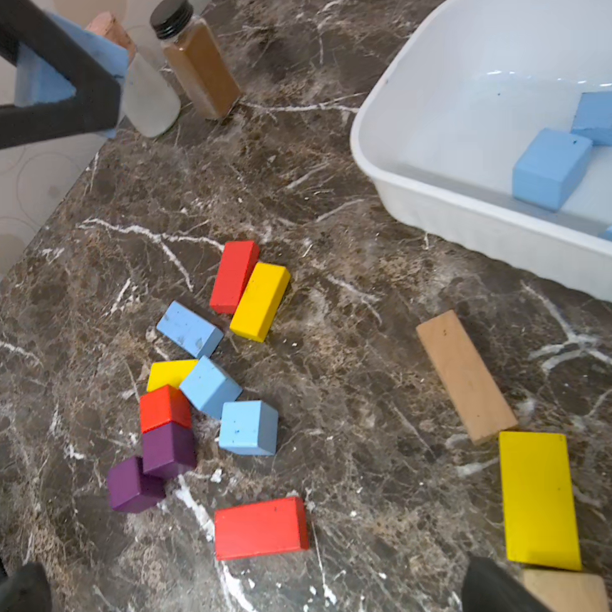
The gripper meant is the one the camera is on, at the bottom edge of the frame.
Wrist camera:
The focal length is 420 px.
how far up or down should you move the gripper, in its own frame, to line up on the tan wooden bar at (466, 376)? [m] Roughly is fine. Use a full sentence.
The up/down move of the end effector in its own frame that lines it up with the tan wooden bar at (466, 376) is 0.04 m down.

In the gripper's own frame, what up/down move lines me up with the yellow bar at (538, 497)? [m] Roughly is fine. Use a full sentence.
The gripper's vertical error to the yellow bar at (538, 497), expressed in its own frame, is 0.07 m down.

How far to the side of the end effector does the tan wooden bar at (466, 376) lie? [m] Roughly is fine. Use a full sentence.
Centering the tool tip on the tan wooden bar at (466, 376) calls for a sideways translation of 0.12 m right.

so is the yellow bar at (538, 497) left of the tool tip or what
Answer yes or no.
No.

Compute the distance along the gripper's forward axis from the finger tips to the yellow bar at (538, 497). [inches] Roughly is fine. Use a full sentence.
Counting only the direction the gripper points, the yellow bar at (538, 497) is ahead of the jaw tips by 4 in.

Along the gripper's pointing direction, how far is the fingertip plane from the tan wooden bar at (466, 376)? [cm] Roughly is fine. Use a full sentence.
In the gripper's forward direction, the gap from the tips to the tan wooden bar at (466, 376) measures 15 cm.

